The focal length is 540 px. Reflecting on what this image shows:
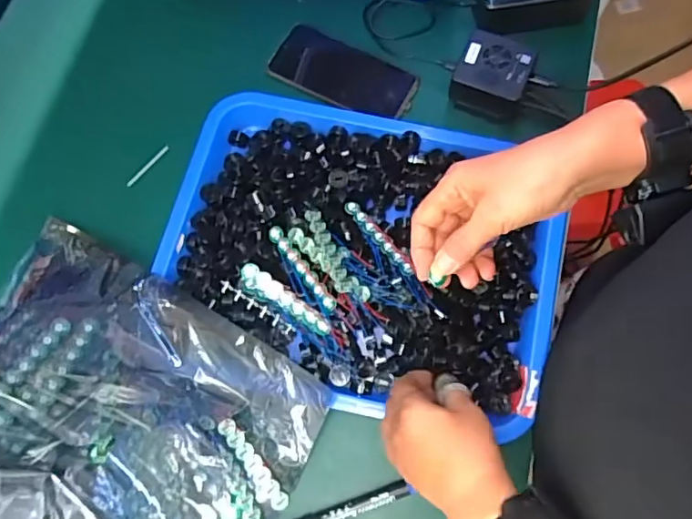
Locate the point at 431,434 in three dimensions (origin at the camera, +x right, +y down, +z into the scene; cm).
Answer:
(6.1, 12.5, 38.2)

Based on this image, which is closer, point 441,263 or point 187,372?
point 441,263

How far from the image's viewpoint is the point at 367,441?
501 mm

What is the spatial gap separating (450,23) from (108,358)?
530 mm

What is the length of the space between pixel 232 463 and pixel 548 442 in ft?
0.908

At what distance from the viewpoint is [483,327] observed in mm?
515

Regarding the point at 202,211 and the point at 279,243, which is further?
the point at 202,211

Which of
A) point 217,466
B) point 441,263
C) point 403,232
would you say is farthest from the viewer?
point 403,232

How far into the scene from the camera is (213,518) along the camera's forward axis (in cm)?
48.5

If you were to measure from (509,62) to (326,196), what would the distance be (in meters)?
0.245

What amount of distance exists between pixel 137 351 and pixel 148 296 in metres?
0.050

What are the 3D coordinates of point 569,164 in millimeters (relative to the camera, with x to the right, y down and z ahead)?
(142, -61, 334)

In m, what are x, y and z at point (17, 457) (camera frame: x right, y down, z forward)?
(-0.282, 0.171, 0.492)

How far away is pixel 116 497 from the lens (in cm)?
49.2

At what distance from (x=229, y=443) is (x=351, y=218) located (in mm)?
238

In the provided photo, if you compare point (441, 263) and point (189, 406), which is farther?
point (189, 406)

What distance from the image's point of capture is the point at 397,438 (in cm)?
40.8

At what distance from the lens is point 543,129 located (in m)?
0.600

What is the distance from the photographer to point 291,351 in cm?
52.8

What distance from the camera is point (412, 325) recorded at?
0.503m

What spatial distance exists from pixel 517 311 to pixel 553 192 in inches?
8.16

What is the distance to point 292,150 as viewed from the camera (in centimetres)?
57.6

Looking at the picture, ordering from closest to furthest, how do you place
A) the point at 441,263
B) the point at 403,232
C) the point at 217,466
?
the point at 441,263
the point at 217,466
the point at 403,232
